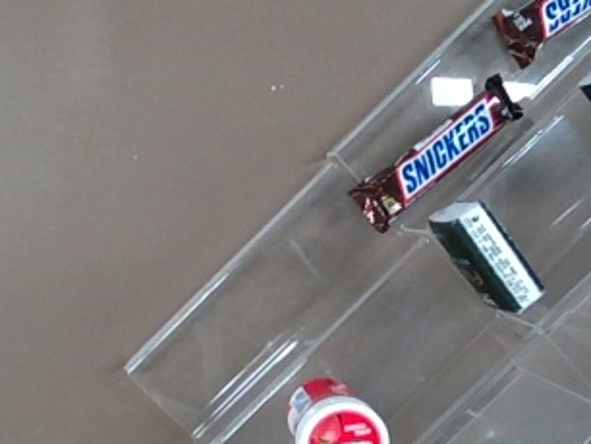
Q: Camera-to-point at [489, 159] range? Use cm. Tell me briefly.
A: Roughly 59.9 centimeters from the viewpoint.
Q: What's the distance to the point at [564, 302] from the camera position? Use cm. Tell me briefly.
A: Maybe 48.9 centimeters.
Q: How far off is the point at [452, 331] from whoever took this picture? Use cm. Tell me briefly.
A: The camera is 61.0 centimeters from the point at [452, 331].
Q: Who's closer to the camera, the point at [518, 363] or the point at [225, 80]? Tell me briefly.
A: That would be the point at [518, 363].
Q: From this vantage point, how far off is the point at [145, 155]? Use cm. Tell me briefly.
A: About 58.7 centimeters from the camera.
